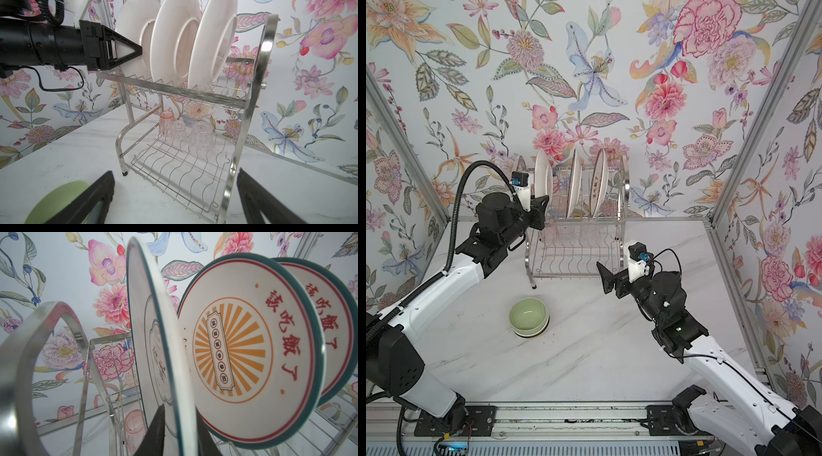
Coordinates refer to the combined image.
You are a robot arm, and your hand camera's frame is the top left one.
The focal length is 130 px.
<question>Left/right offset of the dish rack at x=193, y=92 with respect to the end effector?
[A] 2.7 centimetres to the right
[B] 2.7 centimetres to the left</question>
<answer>A</answer>
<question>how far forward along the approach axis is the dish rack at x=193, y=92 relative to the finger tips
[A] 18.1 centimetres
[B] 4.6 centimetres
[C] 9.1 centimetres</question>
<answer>C</answer>
